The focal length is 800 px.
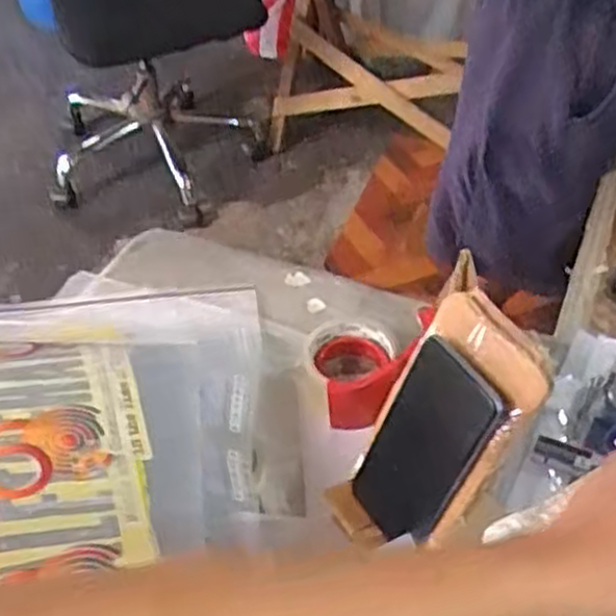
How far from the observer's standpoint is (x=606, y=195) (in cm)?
110.0

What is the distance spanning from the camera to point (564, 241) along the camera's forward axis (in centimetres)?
121.1

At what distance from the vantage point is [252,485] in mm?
687

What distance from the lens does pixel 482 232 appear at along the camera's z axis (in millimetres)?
1234

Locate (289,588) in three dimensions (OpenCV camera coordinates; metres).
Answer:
(-0.008, 0.124, 0.350)

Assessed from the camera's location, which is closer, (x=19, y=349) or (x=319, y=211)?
(x=19, y=349)

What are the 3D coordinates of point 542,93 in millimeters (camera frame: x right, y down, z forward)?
(310, -283, 1067)

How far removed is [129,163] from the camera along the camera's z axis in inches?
101.40

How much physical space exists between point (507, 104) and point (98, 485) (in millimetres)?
789

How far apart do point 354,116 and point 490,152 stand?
1.563 metres

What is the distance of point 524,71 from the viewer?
3.509ft

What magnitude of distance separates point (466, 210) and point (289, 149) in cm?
158.2

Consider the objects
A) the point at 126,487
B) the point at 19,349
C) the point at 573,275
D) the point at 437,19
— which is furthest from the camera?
the point at 437,19

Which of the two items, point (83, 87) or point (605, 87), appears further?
point (83, 87)

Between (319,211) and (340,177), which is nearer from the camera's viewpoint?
(319,211)

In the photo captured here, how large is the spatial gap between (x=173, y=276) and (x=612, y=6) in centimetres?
62.6

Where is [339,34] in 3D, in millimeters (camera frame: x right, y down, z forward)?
(110, -936, 2805)

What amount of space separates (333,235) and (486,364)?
1.800 meters

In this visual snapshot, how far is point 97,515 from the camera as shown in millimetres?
558

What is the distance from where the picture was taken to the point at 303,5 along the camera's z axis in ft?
8.938

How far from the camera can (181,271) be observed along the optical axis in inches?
37.24

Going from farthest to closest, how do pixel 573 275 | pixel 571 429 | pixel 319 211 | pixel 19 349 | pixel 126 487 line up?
pixel 319 211, pixel 573 275, pixel 571 429, pixel 19 349, pixel 126 487

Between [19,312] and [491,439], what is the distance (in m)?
0.551
